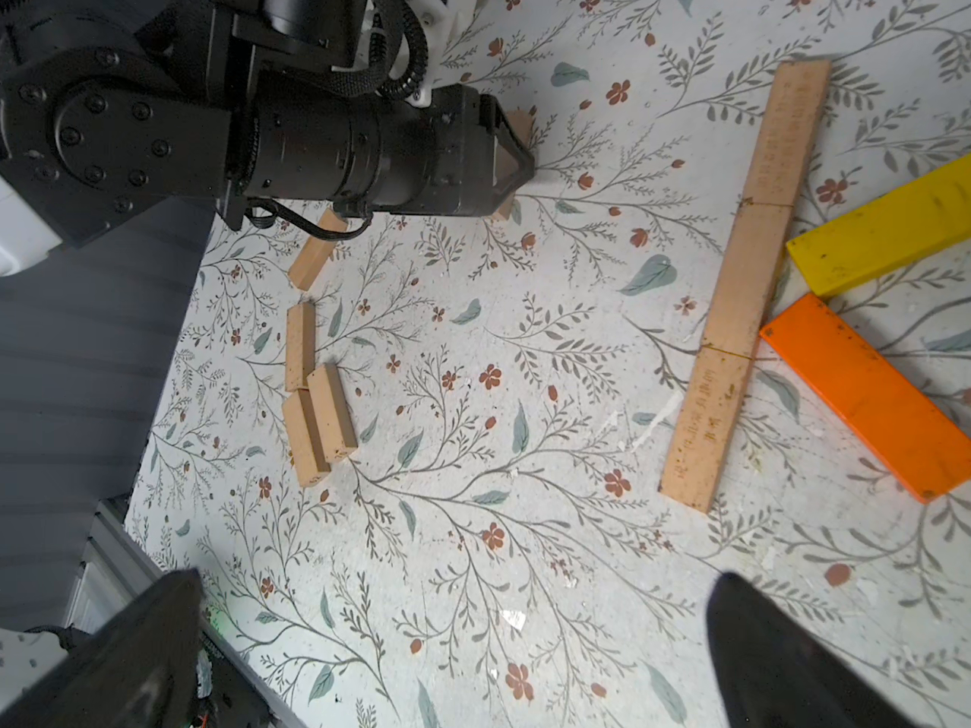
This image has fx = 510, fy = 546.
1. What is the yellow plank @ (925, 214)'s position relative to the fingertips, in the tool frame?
Right 20.7 cm, up 2.2 cm, forward 16.0 cm
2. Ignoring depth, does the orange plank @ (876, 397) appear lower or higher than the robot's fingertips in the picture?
Higher
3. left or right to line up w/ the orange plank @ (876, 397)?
Right
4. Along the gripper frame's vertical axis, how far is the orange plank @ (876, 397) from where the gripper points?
Down 4.3 cm
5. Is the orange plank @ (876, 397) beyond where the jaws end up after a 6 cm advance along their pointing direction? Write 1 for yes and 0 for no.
1
